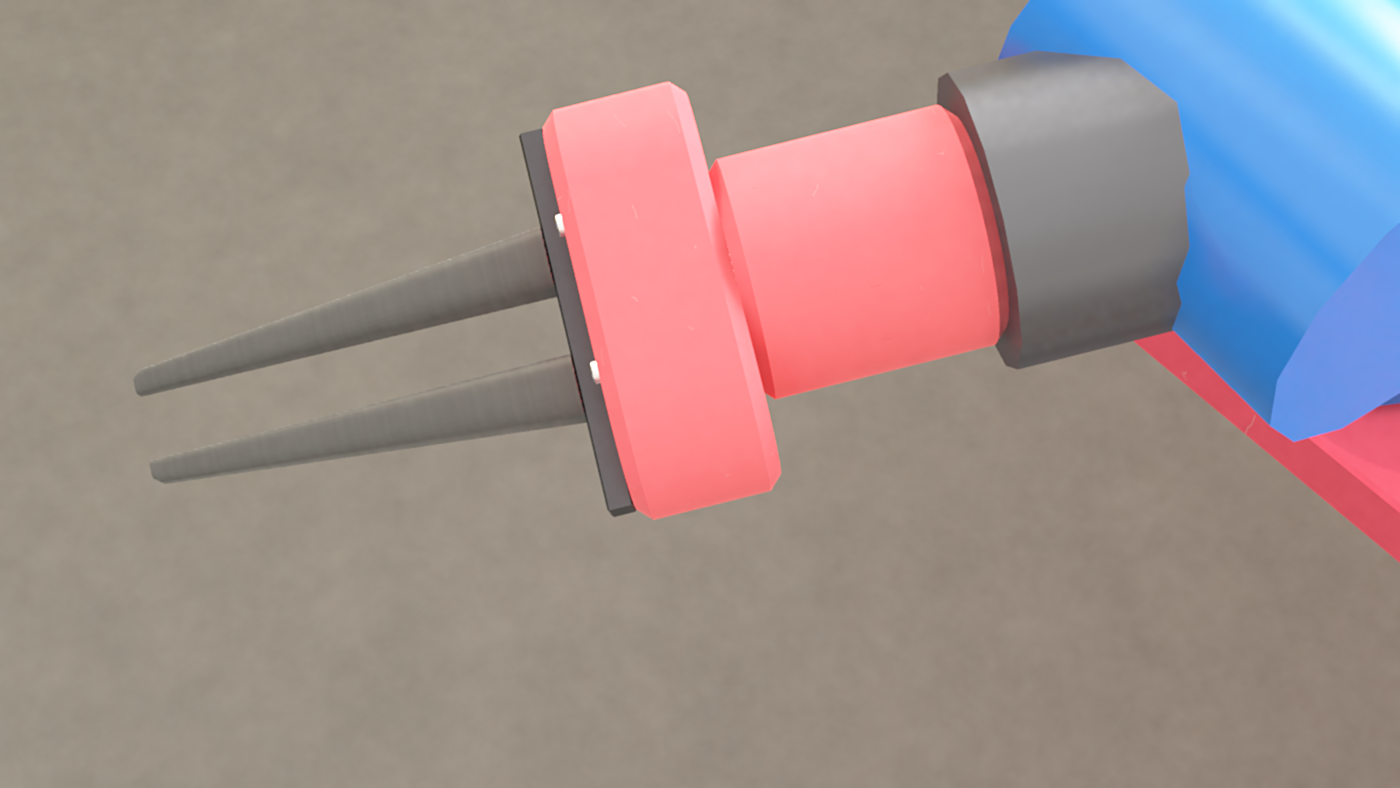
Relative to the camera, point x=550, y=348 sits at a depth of 1.85m.
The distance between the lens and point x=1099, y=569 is 1.72m.
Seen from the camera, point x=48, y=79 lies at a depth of 2.05m.
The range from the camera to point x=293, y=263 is 1.91m.
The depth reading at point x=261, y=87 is 2.05m.
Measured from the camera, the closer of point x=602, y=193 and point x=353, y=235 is point x=602, y=193.
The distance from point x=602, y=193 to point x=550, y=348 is 1.42m.
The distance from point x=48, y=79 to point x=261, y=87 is 0.22m.
